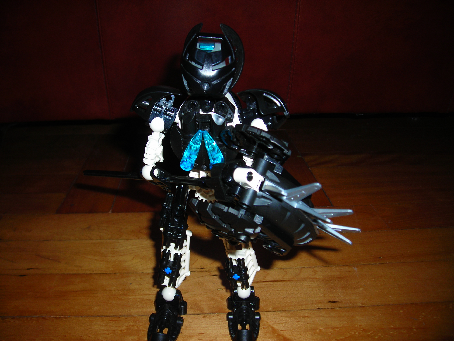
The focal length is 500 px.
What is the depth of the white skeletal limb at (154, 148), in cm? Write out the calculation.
Edge pixels: (159, 117), (149, 180)
Actual size ≈ 4.3 cm
Apparent size = √((159 − 149)² + (180 − 117)²) = 64 px
Distance = focal length × actual size ÷ apparent size = 500 × 4.3 ÷ 64 = 33.6 cm
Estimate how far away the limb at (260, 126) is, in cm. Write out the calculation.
Edge pixels: (262, 119), (244, 160)
Actual size ≈ 3.1 cm
Apparent size = √((262 − 244)² + (160 − 119)²) = 45 px
Distance = focal length × actual size ÷ apparent size = 500 × 3.1 ÷ 45 = 34.4 cm
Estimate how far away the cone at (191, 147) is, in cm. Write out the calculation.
Edge pixels: (199, 129), (184, 170)
Actual size ≈ 2.7 cm
Apparent size = √((199 − 184)² + (170 − 129)²) = 44 px
Distance = focal length × actual size ÷ apparent size = 500 × 2.7 ÷ 44 = 30.7 cm
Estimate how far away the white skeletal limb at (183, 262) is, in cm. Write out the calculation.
Edge pixels: (186, 230), (179, 285)
Actual size ≈ 3.9 cm
Apparent size = √((186 − 179)² + (285 − 230)²) = 55 px
Distance = focal length × actual size ÷ apparent size = 500 × 3.9 ÷ 55 = 35.5 cm
